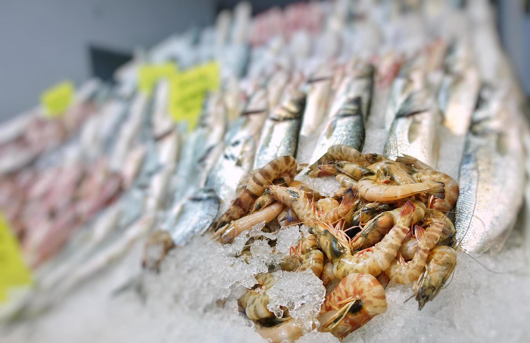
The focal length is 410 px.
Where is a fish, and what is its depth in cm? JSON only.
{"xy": [489, 182], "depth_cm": 54.7}
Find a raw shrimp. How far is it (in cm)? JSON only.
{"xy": [370, 254], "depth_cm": 40.2}
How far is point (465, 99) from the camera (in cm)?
72.3
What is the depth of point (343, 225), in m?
0.431
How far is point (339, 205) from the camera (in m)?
0.438
